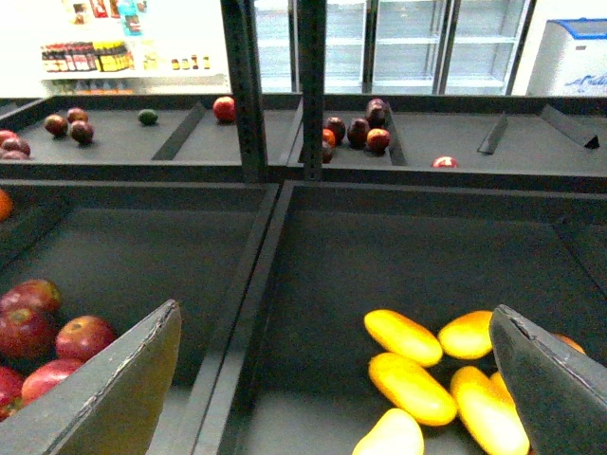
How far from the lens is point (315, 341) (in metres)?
0.58

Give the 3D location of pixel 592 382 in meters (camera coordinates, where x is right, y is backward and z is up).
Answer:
(0.054, -0.070, -0.028)

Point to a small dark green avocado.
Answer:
(148, 116)

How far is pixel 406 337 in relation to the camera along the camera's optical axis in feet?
1.76

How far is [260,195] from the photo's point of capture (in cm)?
88.6

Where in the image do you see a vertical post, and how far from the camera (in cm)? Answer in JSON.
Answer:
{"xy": [242, 85], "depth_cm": 76.8}

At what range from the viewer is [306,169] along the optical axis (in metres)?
0.87

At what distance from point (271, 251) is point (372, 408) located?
0.30 m

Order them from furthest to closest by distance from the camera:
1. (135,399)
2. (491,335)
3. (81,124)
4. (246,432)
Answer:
(81,124) > (246,432) > (491,335) > (135,399)

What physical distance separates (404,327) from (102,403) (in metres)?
0.53

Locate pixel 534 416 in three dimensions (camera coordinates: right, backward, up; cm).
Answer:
(5.2, -8.4, -4.1)

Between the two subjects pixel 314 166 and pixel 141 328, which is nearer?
pixel 141 328

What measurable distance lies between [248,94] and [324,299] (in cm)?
44.2

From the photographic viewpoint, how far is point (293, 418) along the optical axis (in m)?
0.48

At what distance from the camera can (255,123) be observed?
81.0cm

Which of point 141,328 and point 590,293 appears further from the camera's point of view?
point 590,293

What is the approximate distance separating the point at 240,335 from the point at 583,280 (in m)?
0.64

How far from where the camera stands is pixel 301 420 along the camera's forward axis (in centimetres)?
47.4

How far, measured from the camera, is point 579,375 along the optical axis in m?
0.07
